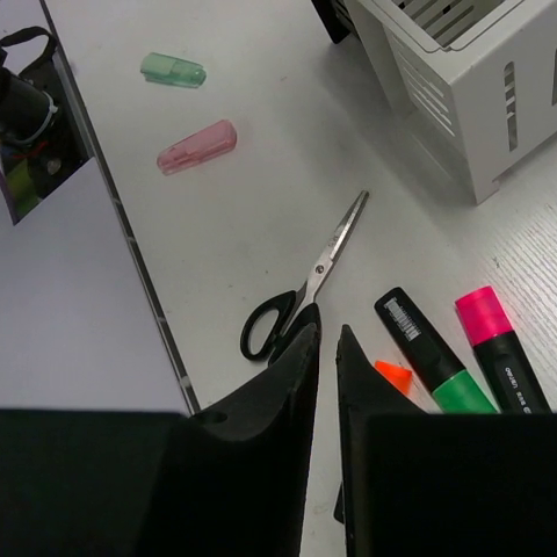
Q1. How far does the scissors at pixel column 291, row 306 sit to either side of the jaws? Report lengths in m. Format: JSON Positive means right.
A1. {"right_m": -0.04}

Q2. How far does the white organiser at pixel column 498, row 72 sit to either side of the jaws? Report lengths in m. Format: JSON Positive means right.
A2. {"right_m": 0.08}

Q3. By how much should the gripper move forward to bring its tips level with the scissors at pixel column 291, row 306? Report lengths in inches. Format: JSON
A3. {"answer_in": 5}

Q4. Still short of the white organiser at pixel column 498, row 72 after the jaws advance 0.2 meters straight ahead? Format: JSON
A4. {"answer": false}

